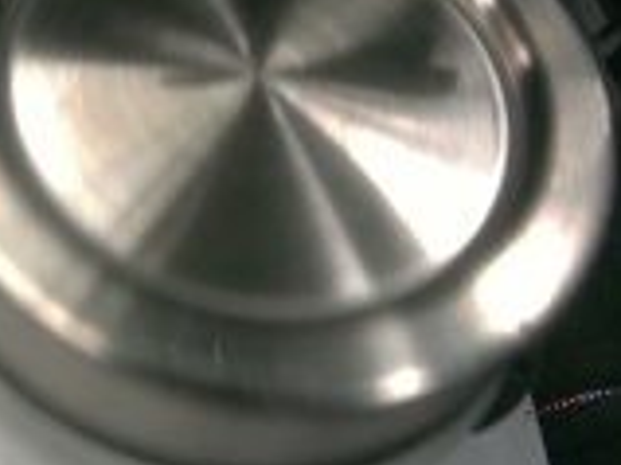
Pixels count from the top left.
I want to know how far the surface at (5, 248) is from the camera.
Its depth is about 69 mm.
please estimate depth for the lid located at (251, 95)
The camera is 80 mm from the lid located at (251, 95).
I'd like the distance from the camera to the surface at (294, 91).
The camera is 82 mm from the surface at (294, 91).
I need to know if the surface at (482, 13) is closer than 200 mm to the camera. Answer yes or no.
Yes
